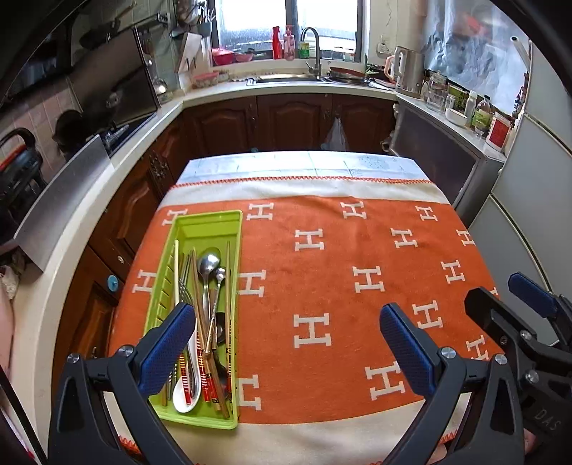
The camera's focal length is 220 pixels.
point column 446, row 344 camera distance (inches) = 9.0
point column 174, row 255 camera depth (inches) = 12.4
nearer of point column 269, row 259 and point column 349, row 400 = point column 349, row 400
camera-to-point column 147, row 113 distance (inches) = 28.4
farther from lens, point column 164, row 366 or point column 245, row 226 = point column 245, row 226
